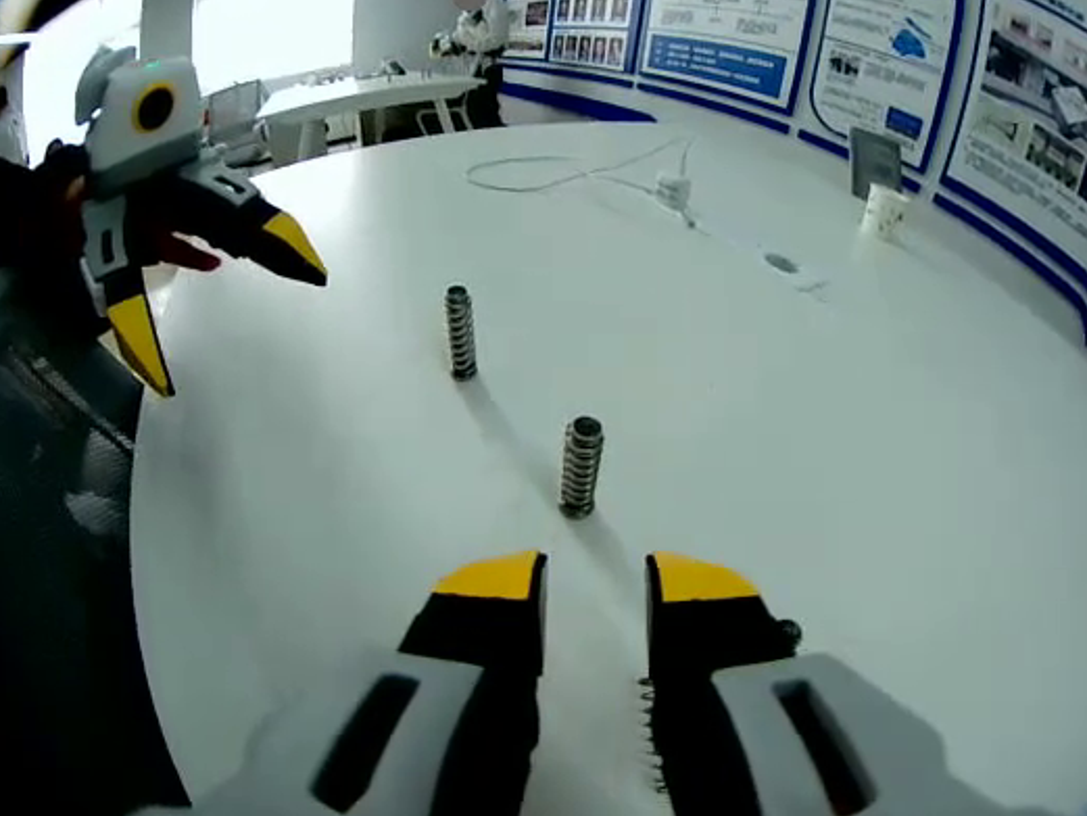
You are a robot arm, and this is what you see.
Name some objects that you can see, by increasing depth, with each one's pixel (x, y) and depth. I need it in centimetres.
- metal spring: [583, 447]; 16.2 cm
- metal spring: [457, 303]; 22.4 cm
- white power strip: [672, 193]; 50.3 cm
- white paper cup: [883, 213]; 58.4 cm
- white table: [307, 107]; 147.2 cm

